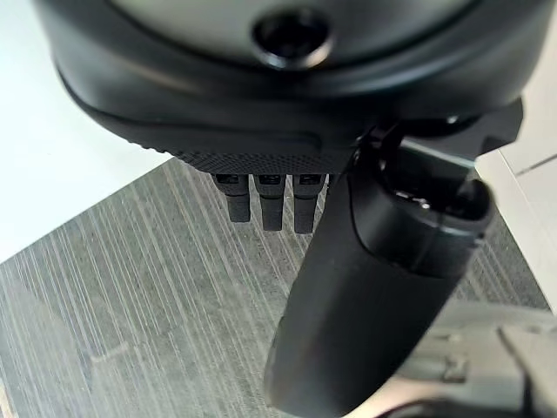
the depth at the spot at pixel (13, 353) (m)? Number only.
0.627
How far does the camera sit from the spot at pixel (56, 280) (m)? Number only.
0.635
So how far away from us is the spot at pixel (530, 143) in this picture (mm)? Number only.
362
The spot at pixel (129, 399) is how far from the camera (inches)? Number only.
22.5
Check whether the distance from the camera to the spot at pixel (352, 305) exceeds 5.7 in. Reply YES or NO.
NO
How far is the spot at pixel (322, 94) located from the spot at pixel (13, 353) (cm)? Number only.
96.6
